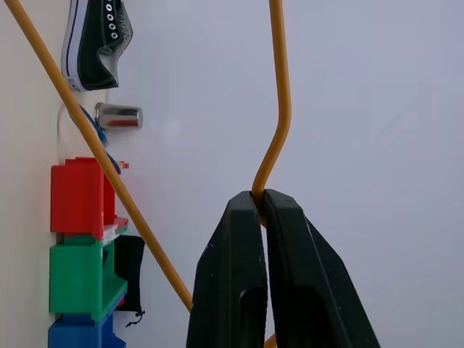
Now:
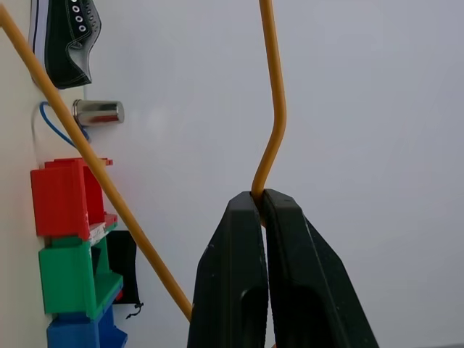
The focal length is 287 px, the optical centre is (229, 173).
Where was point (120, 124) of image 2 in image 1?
[138, 129]
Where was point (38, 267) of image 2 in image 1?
[48, 263]
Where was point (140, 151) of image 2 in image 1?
[155, 158]
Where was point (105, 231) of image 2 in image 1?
[116, 233]
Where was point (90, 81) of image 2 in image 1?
[117, 85]
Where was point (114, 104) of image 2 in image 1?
[135, 110]
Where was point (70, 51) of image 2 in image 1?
[101, 55]
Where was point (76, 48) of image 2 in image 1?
[106, 54]
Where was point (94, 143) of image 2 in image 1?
[111, 146]
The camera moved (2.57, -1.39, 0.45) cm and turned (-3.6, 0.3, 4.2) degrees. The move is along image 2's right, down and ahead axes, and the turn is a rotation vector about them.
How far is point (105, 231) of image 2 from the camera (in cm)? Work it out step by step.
In image 1: (116, 233)
Lens distortion: small
With the camera's turn undone = (116, 233) rotated by (3.6, -0.3, -4.2) degrees = (120, 223)
Parallax in x = 120 − 105 = 15 px
Pixels from centre = 120 − 229 = -109 px
Depth = (focal length × move right − pixels from centre × move ahead) ÷ parallax = (287 × 2.57 − (-109) × 0.45) ÷ 15 = (737.59 − (-49.05)) ÷ 15 = 786.64 ÷ 15 = 52.4 cm
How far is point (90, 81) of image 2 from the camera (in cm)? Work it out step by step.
In image 1: (117, 85)
Lens distortion: small
With the camera's turn undone = (117, 85) rotated by (3.6, -0.3, -4.2) degrees = (106, 73)
Parallax in x = 106 − 90 = 16 px
Pixels from centre = 106 − 229 = -123 px
Depth = (focal length × move right − pixels from centre × move ahead) ÷ parallax = (287 × 2.57 − (-123) × 0.45) ÷ 16 = (737.59 − (-55.35)) ÷ 16 = 792.94 ÷ 16 = 49.6 cm
